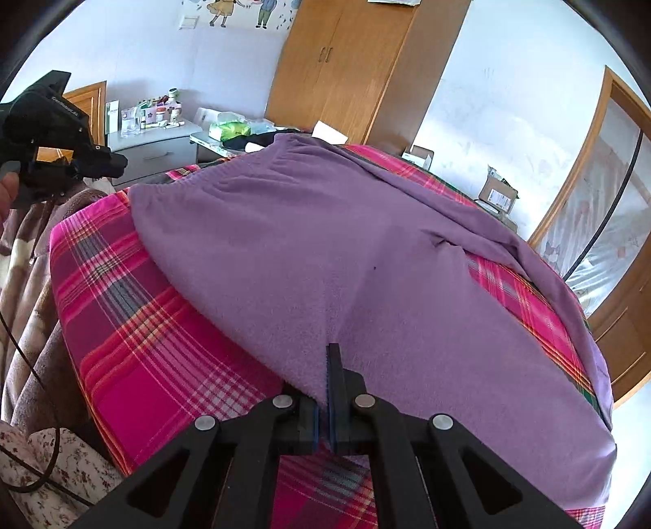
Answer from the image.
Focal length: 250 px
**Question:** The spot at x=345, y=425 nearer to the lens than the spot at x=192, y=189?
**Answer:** Yep.

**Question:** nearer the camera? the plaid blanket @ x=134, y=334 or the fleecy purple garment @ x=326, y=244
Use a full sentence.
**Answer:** Weighing the plaid blanket @ x=134, y=334 against the fleecy purple garment @ x=326, y=244 for camera distance, the nearer is the plaid blanket.

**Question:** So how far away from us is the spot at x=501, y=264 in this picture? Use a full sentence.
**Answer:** The spot at x=501, y=264 has a depth from the camera of 312 mm.

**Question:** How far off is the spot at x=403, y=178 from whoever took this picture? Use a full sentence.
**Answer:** Relative to the camera, the spot at x=403, y=178 sits at a depth of 359 mm.

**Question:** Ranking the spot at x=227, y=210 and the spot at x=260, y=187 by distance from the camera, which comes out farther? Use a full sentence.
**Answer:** Comparing how far the spot at x=227, y=210 and the spot at x=260, y=187 are from the camera, the farther is the spot at x=260, y=187.

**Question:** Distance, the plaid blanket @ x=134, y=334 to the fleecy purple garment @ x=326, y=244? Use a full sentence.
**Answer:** Between the plaid blanket @ x=134, y=334 and the fleecy purple garment @ x=326, y=244, the distance is 153 mm.

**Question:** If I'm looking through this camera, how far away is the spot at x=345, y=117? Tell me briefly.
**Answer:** The depth of the spot at x=345, y=117 is 1035 mm.

